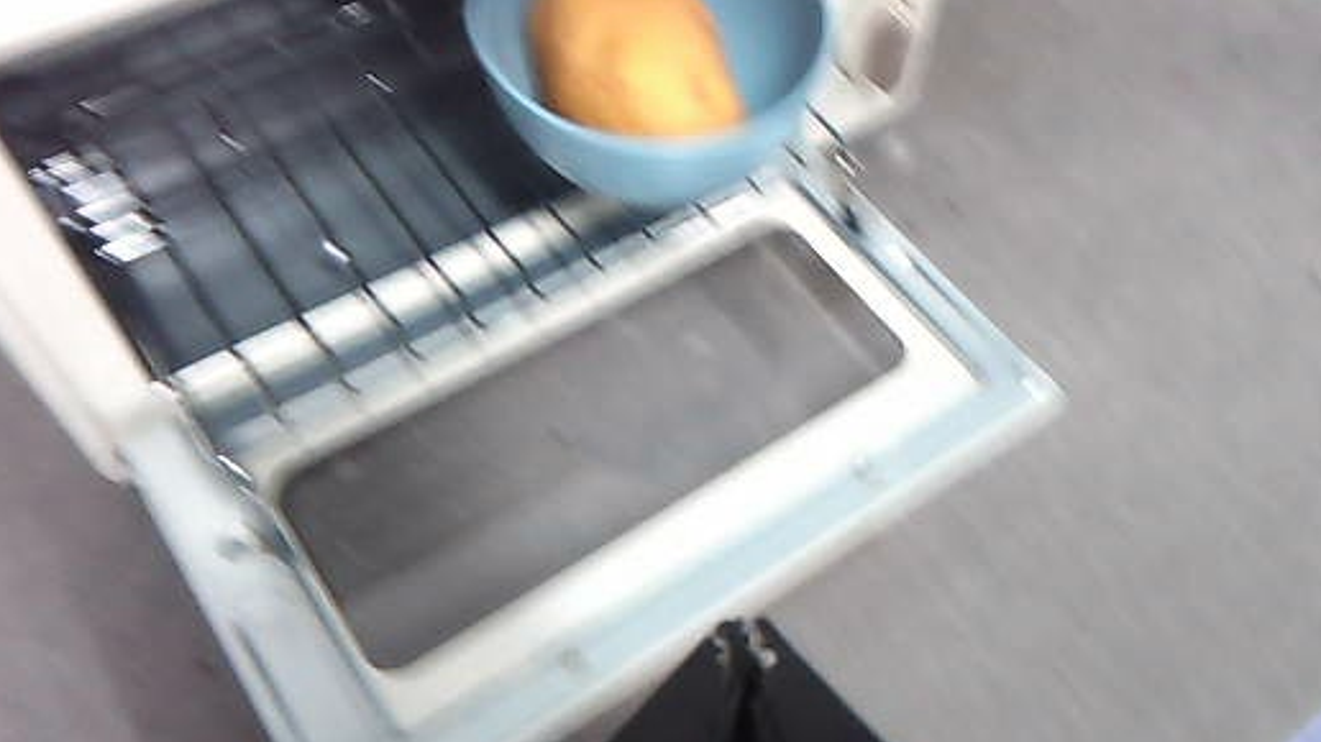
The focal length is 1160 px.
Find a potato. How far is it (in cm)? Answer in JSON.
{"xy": [636, 42], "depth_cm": 39.0}
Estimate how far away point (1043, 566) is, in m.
0.44
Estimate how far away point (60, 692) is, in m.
0.39
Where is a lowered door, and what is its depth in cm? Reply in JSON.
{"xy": [672, 553], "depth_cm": 39.0}
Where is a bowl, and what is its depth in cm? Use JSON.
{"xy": [672, 167], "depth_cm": 38.4}
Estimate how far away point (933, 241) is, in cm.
52.1
